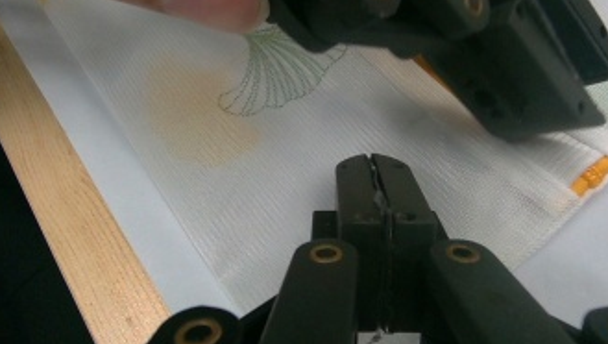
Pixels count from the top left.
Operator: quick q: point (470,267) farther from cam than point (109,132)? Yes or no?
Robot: No
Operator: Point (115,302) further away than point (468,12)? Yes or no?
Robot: Yes
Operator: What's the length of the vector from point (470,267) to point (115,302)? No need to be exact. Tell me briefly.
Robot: Straight line: 12 cm.
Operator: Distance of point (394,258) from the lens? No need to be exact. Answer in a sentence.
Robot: Point (394,258) sits about 7 cm away.
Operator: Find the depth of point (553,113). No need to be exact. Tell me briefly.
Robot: Estimated at 9 cm.
